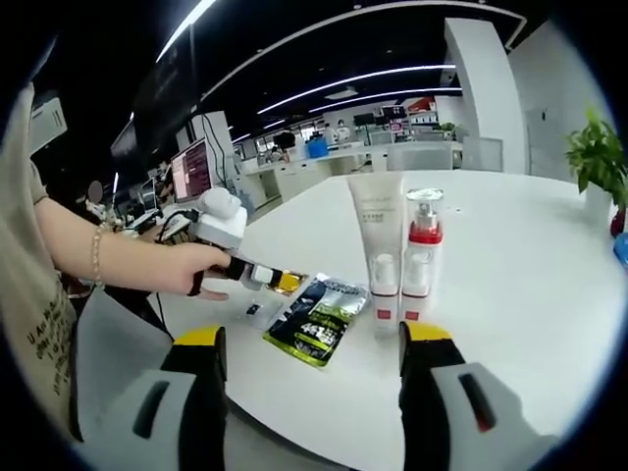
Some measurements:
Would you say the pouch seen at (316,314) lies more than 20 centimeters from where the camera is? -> yep
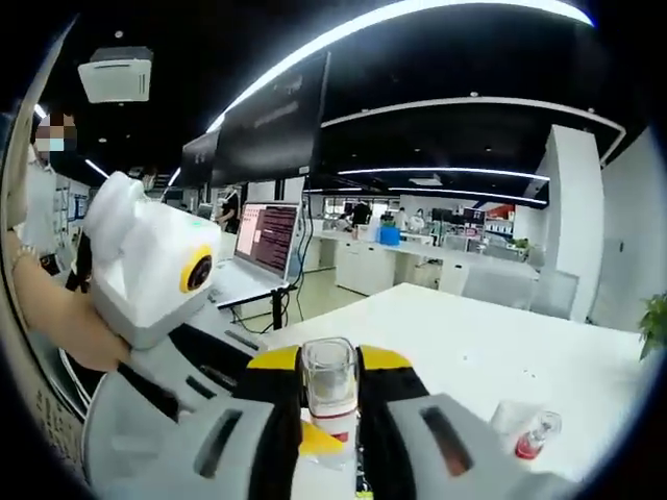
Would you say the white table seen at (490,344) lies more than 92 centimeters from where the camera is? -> nope
